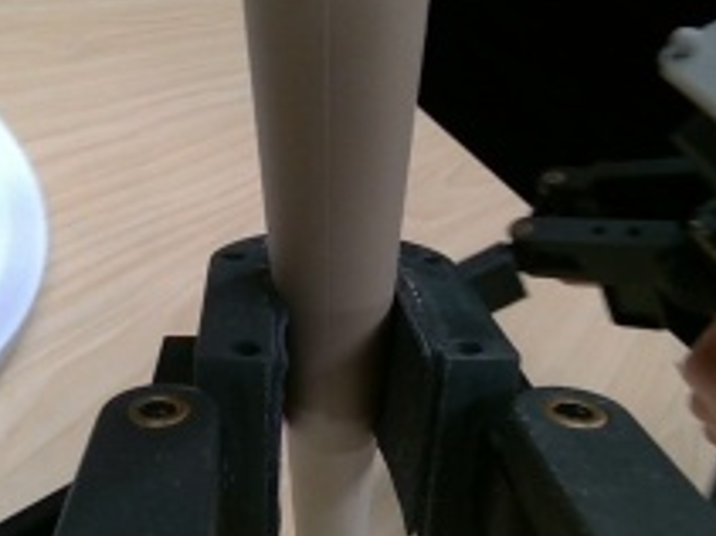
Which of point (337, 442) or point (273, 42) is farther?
point (337, 442)

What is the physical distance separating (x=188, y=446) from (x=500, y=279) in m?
0.188

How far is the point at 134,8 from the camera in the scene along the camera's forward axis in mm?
426

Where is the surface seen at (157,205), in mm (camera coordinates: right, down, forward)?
(-89, -28, 321)

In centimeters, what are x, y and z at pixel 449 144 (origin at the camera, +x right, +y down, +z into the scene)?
(6.1, -8.5, 52.6)

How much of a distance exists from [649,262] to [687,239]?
0.038 ft

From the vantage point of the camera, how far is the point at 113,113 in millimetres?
348

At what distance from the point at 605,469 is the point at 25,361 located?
0.213 m

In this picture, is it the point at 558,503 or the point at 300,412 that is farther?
the point at 300,412

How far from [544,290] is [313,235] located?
38.5cm

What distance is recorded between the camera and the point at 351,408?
4.06 inches

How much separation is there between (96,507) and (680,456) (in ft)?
1.331

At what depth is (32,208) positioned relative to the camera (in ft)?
0.869

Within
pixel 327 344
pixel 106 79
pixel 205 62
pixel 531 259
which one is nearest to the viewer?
pixel 327 344

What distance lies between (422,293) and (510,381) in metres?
0.019

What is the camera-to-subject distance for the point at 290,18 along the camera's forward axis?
2.66 inches

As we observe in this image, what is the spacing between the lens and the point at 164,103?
1.236 feet

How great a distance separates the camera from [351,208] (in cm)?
8.1

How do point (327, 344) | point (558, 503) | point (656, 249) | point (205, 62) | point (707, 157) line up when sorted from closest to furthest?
1. point (558, 503)
2. point (327, 344)
3. point (707, 157)
4. point (656, 249)
5. point (205, 62)

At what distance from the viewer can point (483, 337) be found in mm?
88

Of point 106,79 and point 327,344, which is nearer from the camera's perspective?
point 327,344

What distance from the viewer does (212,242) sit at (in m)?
0.324

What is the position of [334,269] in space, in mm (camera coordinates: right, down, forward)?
(-3, 0, 87)
